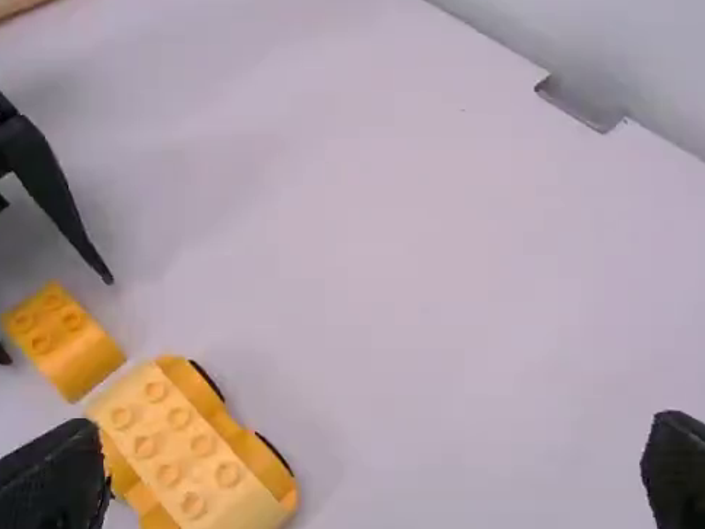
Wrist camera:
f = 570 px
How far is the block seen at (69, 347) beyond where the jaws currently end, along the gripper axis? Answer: 14.7 cm
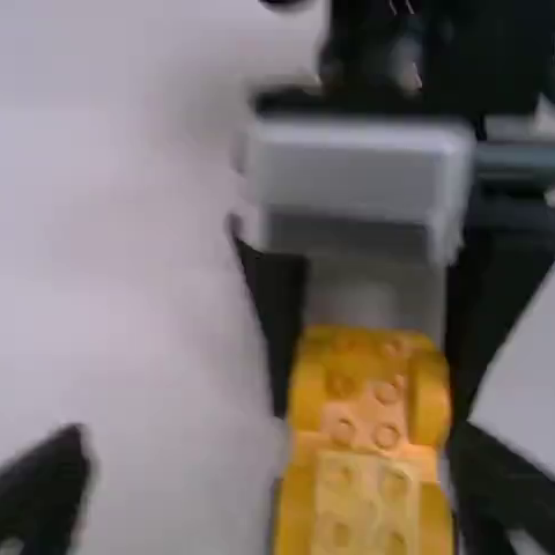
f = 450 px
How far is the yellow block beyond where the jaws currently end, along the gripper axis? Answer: 4.6 cm
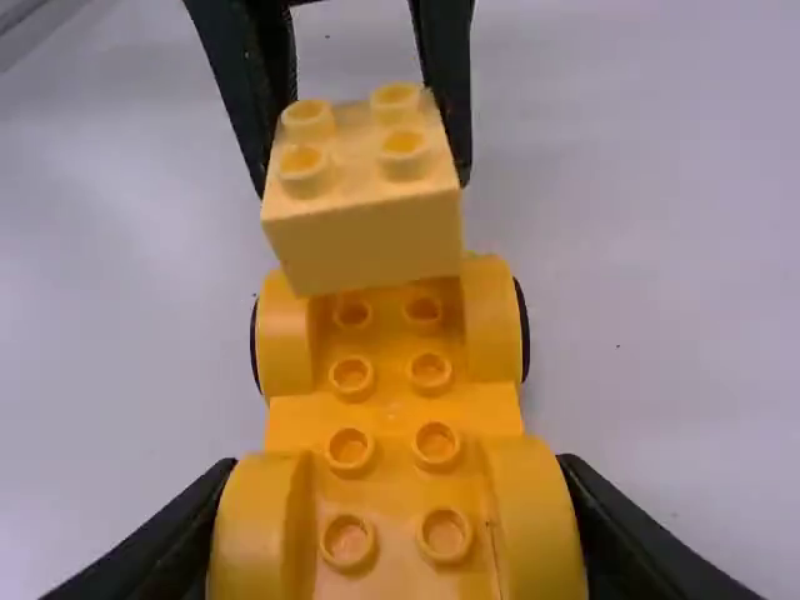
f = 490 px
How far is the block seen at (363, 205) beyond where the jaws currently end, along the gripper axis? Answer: 0.6 cm
